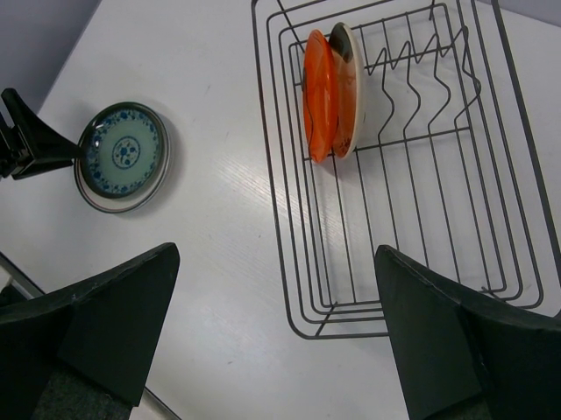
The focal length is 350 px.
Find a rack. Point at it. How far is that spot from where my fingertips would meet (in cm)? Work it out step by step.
Where the fingertips would meet: pixel (274, 251), depth: about 14.9 cm
Rack: pixel (441, 181), depth: about 42.6 cm
Ahead = object depth - fingertip depth = 42.6 - 14.9 = 27.7 cm
Right of the fingertips: about 19.6 cm
Down from the fingertips: about -5.1 cm
Distance = sqrt(ahead^2 + right^2 + down^2) = sqrt(27.7^2 + 19.6^2 + (-5.1)^2) = 34.3 cm
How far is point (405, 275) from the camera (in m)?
0.110
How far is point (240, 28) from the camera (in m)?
0.533
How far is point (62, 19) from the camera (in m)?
0.624
